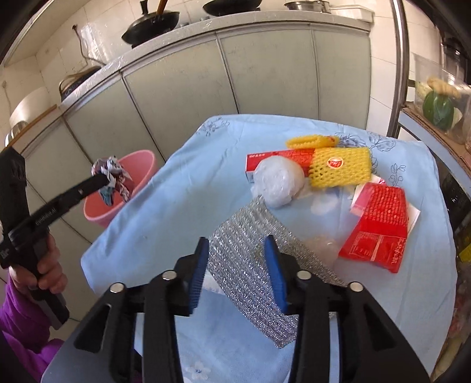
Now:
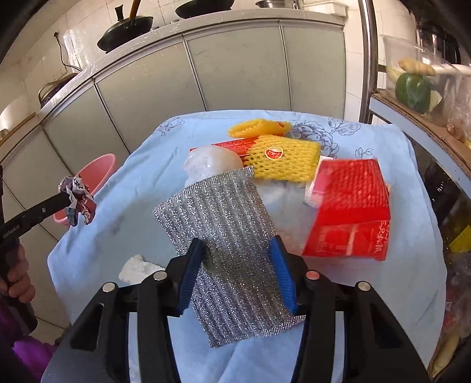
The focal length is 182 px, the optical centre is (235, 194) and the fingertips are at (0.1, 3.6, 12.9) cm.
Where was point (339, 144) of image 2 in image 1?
[378, 159]
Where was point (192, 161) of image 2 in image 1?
[265, 172]
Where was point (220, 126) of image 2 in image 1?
[269, 132]
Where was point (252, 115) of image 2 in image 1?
[297, 122]
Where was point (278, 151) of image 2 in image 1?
[338, 160]
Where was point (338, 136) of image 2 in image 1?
[377, 152]
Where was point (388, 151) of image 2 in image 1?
[417, 167]
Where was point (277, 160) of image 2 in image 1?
[339, 168]
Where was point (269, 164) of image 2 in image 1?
[333, 173]
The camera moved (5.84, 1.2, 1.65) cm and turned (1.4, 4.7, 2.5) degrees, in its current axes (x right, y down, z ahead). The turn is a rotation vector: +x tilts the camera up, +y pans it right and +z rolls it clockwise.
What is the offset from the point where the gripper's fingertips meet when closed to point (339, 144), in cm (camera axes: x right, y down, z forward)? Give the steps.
In image 1: (378, 159)
Lens distortion: too large to triangulate
Estimated depth ≈ 23.0 cm
Right of the camera ≈ 15.3 cm
Down from the camera ≈ -7.4 cm
From the fingertips = (right, down, depth) − fingertips = (15.3, -7.4, 23.0) − (0.1, 3.6, 12.9) = (15.2, -11.0, 10.1) cm
Between the fingers? no
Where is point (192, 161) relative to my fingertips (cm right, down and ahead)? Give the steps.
In image 1: (265, 172)
Lens distortion: small
Corrected for the turn = (265, 172) rotated by (-1.4, -4.7, -2.5) degrees = (249, 176)
Shift in x = 249 − 192 = 57 px
Pixels from centre = 249 − 235 = 14 px
Depth = (focal length × move right − pixels from centre × move ahead) / shift = (182 × 5.84 − 14 × 1.65) / 57 = (1062.88 − 23.1) / 57 = 1039.78 / 57 = 18.2 cm
Right of the camera = (x − centre x) × depth / focal length = (192 − 235) × 18.2 / 182 = -4.3 cm
Down from the camera = (y − centre y) × depth / focal length = (161 − 194) × 18.2 / 182 = -3.3 cm
From the fingertips = (right, down, depth) − fingertips = (-4.3, -3.3, 18.2) − (0.1, 3.6, 12.9) = (-4.4, -6.9, 5.3) cm
Between the fingers? no
